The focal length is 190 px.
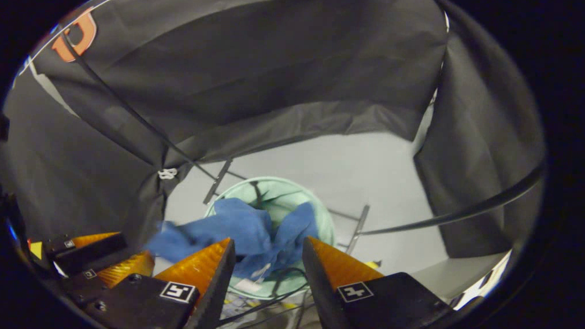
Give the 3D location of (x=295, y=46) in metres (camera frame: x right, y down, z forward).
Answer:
(0.027, -0.504, 0.568)

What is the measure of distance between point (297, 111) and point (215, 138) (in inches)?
19.83

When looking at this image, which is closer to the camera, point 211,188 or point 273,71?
point 273,71

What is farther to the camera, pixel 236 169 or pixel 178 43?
pixel 236 169

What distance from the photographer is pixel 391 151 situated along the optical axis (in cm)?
99.4

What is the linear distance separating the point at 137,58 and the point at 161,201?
3.550 ft

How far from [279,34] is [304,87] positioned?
0.35m

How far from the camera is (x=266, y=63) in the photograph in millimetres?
626

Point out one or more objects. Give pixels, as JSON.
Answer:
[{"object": "clothes", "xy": [238, 231]}, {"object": "hamper", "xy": [322, 214]}]

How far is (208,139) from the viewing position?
3.269ft

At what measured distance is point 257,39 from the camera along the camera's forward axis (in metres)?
0.50

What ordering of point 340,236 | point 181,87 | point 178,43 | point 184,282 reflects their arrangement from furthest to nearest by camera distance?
point 340,236
point 181,87
point 178,43
point 184,282

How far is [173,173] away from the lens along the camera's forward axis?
994 mm

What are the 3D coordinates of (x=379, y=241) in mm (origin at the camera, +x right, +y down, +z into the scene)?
(454, 433, 789)

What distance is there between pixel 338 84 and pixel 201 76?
0.64m

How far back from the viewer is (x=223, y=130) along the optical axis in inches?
39.29

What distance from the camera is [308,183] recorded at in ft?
3.25

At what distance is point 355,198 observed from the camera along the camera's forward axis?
915 mm
